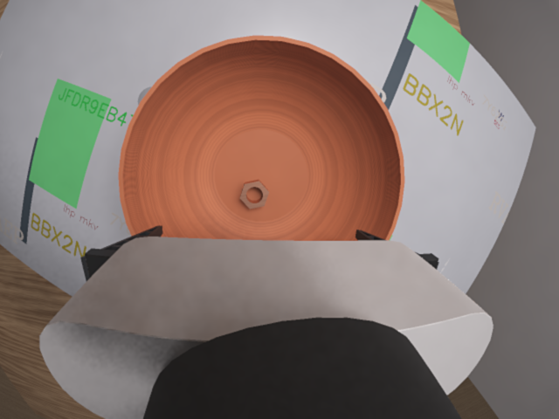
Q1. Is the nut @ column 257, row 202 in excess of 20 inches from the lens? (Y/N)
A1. N.

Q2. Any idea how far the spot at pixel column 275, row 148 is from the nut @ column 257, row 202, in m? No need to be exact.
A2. It's about 0.04 metres.

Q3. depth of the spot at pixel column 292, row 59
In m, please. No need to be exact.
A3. 0.15 metres from the camera.

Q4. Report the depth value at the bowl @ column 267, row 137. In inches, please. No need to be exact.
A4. Roughly 8 inches.

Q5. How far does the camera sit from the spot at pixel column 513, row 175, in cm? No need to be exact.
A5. It's roughly 24 centimetres from the lens.

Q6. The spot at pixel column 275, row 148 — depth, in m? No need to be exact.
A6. Roughly 0.20 metres from the viewpoint.

